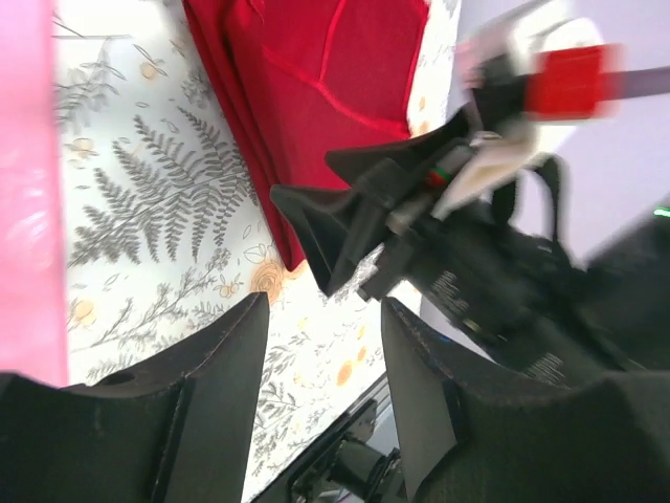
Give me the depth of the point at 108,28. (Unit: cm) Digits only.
20.8
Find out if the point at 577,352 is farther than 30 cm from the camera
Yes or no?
No.
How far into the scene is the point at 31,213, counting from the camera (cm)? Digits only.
19.0
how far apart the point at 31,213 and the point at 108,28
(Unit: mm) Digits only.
101
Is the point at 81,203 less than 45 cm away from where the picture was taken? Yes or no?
Yes.
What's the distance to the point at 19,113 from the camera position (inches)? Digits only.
7.1
